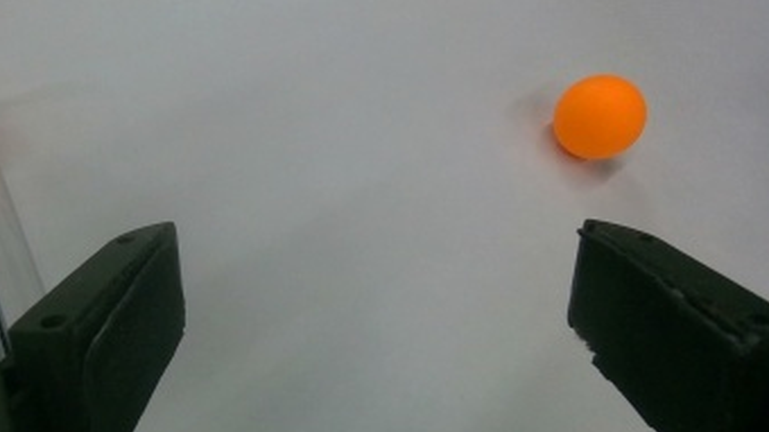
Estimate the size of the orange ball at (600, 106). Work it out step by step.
True size ~ 3.7 cm
Opposite edges: (600, 75), (600, 157)
Size in the image = 157 - 75 = 82 px
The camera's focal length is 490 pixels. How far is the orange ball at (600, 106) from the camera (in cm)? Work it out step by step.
Distance = focal length * true size / size in the image = 490 * 3.7 / 82 = 22.1 cm
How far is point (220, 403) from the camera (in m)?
0.164
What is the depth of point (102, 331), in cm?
6.8
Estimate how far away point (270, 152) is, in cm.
21.9
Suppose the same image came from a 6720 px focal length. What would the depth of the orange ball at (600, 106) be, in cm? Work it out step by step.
Distance = focal length * true size / size in the image = 6720 * 3.7 / 82 = 303.2 cm
